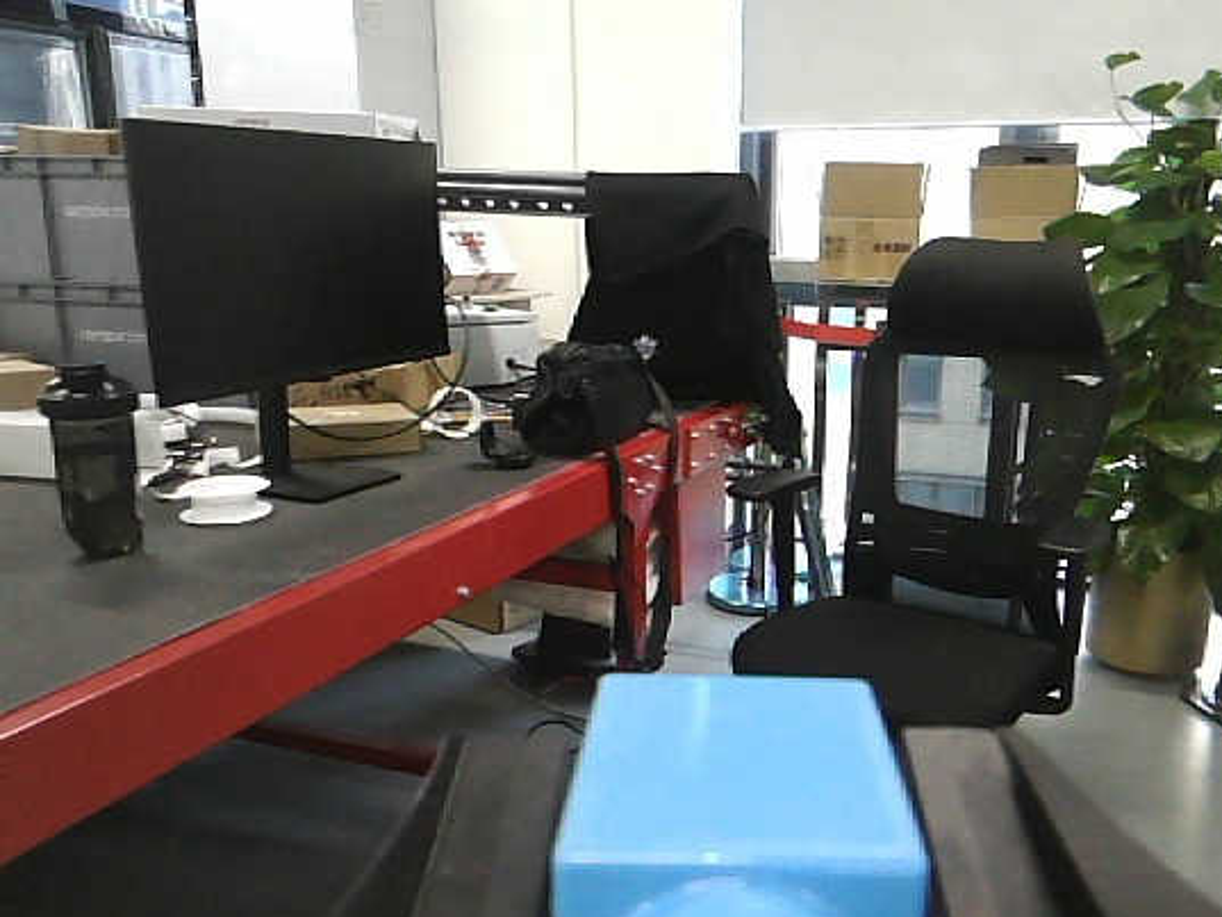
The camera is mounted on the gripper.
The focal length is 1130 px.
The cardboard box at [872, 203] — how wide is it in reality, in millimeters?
About 239 mm.
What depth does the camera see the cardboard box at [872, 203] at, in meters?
Roughly 2.790 m from the viewpoint.
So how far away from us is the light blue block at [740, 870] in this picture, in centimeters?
It's about 8.4 cm away.
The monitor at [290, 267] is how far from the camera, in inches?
58.4 in or so.
